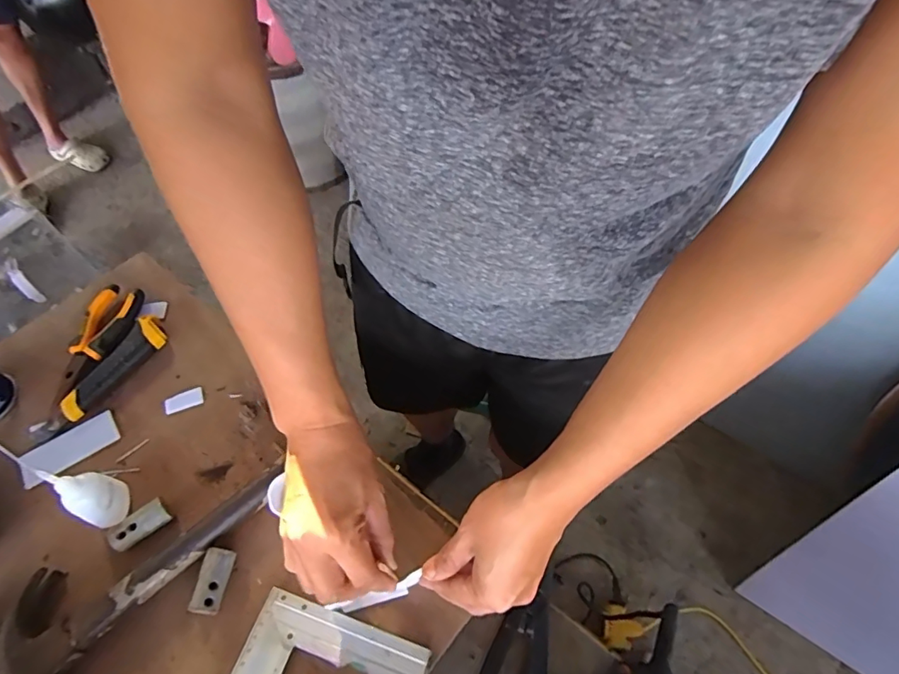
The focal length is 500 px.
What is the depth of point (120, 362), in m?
0.549
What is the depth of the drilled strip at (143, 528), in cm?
46.7
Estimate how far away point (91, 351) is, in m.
0.562
